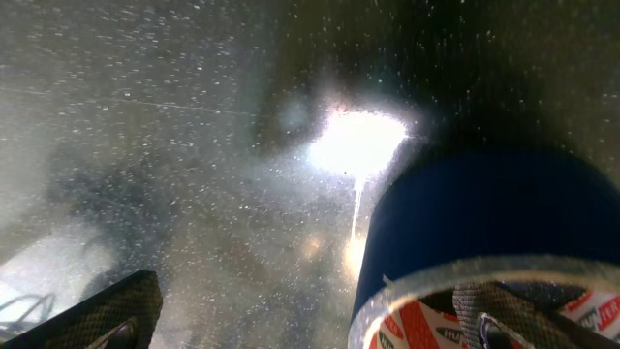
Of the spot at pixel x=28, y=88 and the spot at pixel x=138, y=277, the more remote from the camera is the spot at pixel x=28, y=88.
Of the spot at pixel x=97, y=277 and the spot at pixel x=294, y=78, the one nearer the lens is the spot at pixel x=294, y=78.
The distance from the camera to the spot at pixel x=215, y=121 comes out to 0.12 m.
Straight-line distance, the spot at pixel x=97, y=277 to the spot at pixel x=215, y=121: 0.18 m.
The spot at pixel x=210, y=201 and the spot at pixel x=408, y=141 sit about 0.09 m from each other.
